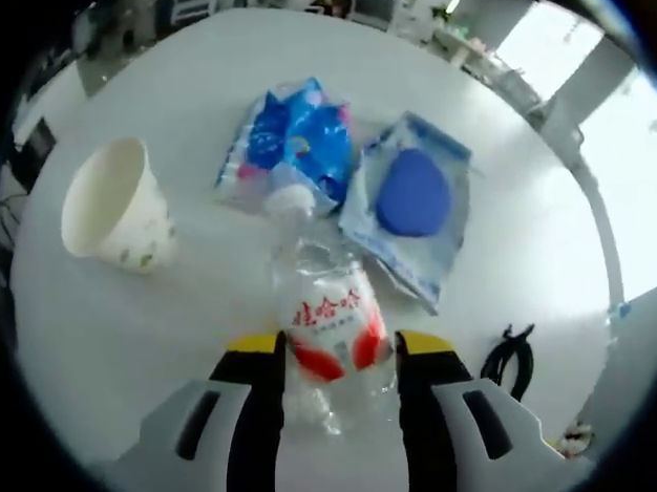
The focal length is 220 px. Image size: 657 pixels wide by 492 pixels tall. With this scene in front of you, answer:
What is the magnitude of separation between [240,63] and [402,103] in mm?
259

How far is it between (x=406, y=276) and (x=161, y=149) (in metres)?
0.262

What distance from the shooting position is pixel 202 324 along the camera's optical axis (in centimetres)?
13.1

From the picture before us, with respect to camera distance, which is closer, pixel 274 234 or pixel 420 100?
pixel 274 234

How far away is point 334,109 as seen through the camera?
19.2 cm

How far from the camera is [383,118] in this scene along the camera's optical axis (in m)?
0.244

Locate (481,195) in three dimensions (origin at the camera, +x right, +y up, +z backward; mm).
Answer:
(204, 66, -243)

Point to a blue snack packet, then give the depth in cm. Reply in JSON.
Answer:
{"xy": [292, 146], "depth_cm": 16.2}

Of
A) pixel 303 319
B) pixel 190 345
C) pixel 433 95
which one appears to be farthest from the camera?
pixel 433 95

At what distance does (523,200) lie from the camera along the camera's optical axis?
0.920 ft

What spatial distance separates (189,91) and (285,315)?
0.301 m

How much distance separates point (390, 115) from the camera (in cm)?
25.0

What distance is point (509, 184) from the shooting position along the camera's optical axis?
282 mm

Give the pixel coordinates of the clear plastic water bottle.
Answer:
(324, 328)

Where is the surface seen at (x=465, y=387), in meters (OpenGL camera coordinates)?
(0.046, -0.049, -0.054)

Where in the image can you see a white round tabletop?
(151, 349)

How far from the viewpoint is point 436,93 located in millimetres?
325

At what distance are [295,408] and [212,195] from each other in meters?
0.175

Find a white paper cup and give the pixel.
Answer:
[109, 213]

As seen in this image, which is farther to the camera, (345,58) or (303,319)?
(345,58)

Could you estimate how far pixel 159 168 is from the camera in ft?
0.518
